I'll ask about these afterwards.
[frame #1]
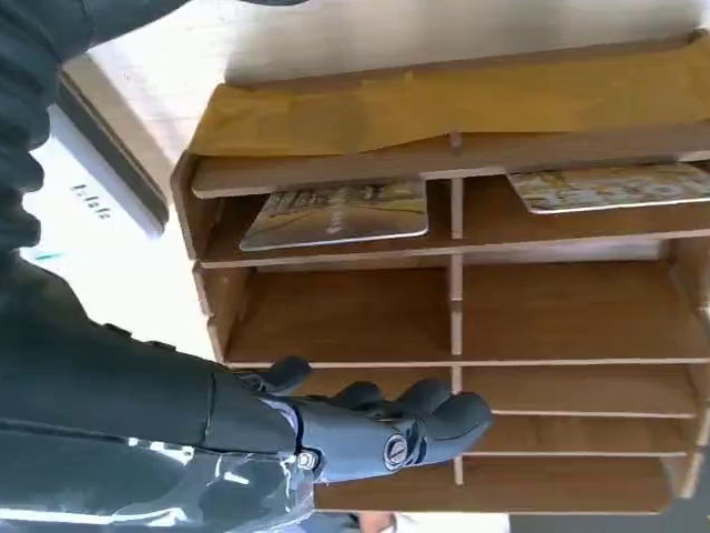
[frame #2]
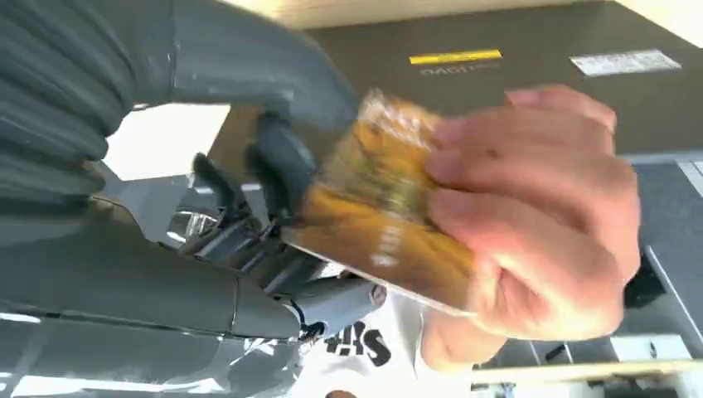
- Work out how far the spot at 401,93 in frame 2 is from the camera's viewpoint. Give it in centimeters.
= 26.7
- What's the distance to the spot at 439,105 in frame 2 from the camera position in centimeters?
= 25.0
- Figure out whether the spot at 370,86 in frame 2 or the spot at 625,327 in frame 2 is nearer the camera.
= spot at 370,86 in frame 2
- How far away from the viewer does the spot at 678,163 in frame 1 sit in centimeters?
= 14.8
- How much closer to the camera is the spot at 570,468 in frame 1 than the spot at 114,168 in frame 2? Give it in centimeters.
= 33.6
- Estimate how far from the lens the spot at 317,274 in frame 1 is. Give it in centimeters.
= 23.7
